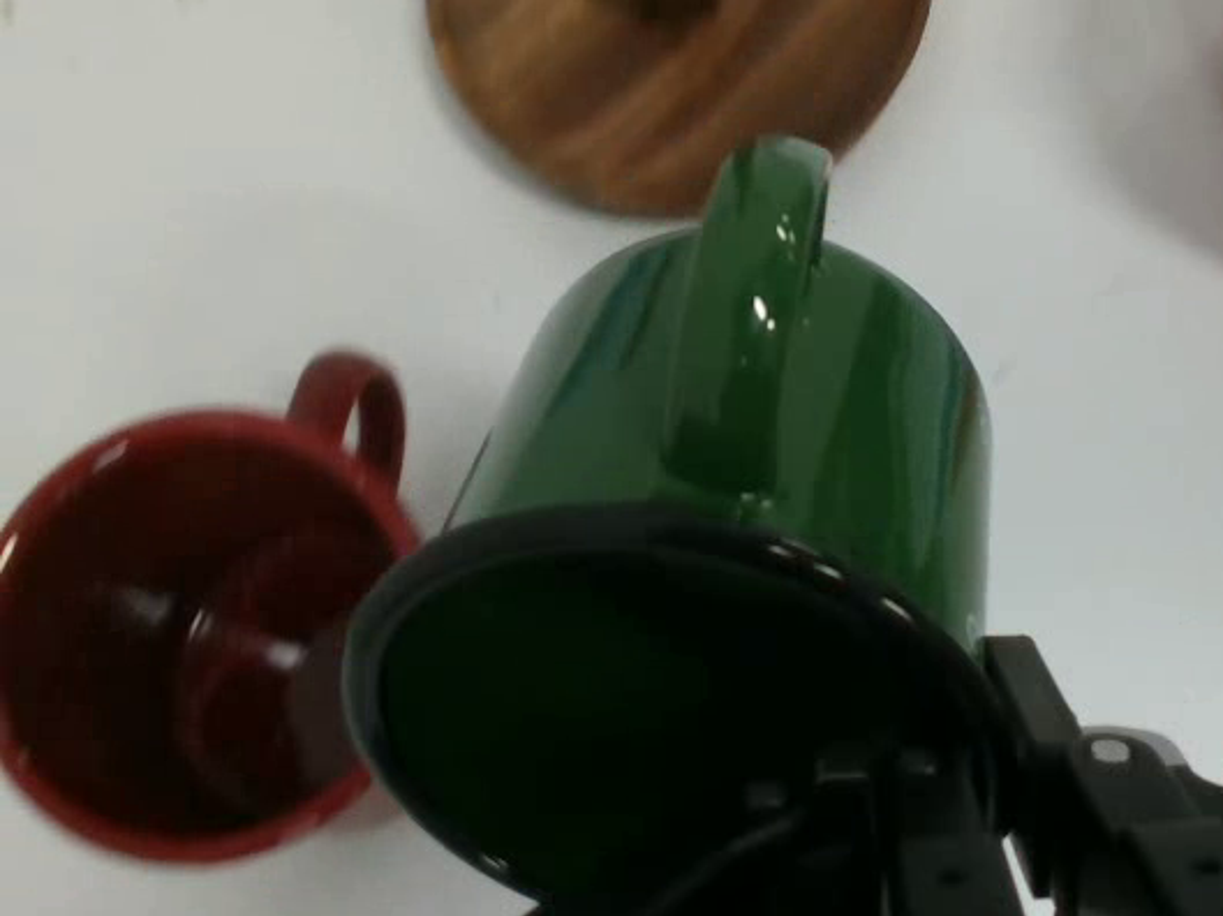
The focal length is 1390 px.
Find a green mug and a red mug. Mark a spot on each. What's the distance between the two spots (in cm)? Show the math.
Green mug: pixel (740, 438), depth ≈ 15.3 cm
Red mug: pixel (172, 637), depth ≈ 36.9 cm
Difference in the image plane ≈ 15.3 cm
Depth difference = 36.9 - 15.3 = 21.6 cm
Total distance = √(difference in the image plane² + depth difference²) = √(15.3² + 21.6²) = 26.5 cm
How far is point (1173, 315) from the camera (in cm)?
39.9
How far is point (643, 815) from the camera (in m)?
0.223
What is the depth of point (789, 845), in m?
0.144
